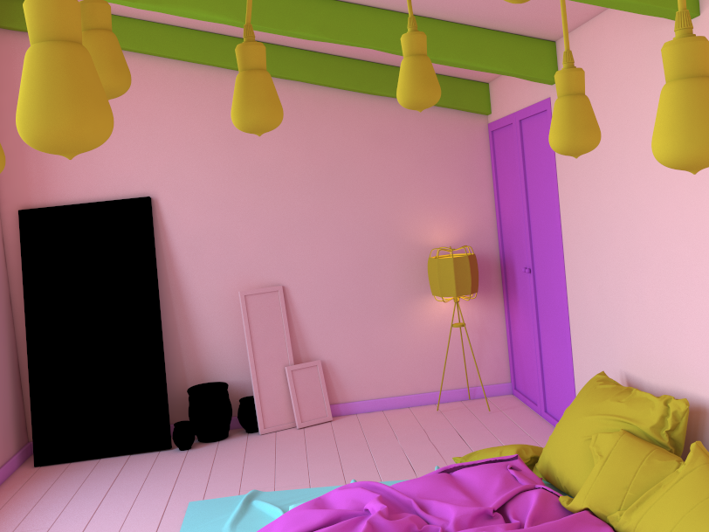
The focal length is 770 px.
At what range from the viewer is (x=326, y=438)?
6586 mm

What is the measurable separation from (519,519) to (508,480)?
451mm

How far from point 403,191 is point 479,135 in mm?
890

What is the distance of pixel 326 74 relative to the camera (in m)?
6.93

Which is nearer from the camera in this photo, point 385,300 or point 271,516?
point 271,516

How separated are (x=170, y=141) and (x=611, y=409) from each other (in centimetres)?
455

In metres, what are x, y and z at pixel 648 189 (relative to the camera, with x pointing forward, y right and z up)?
(4.25, 1.62, 0.42)

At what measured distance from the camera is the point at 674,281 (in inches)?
161

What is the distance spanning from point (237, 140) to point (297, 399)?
2.41m

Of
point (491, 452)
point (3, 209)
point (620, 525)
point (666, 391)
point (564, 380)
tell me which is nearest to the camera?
point (620, 525)

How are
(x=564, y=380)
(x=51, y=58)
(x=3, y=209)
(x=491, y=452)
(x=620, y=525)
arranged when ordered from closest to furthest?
(x=51, y=58)
(x=620, y=525)
(x=491, y=452)
(x=564, y=380)
(x=3, y=209)

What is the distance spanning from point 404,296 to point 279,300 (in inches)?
45.9

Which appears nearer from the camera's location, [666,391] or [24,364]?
[666,391]

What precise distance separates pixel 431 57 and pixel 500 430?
3.04 metres

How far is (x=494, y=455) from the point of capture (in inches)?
193

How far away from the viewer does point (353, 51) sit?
668 centimetres

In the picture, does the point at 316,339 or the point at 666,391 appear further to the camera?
the point at 316,339

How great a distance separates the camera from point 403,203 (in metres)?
7.21

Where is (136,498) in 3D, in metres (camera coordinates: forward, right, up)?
(5.62, -1.57, -1.67)

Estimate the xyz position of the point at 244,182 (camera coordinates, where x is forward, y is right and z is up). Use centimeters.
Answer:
(706, -100, 77)

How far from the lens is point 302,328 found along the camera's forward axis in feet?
23.6

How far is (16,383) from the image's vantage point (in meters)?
6.86

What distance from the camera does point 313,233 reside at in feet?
23.4
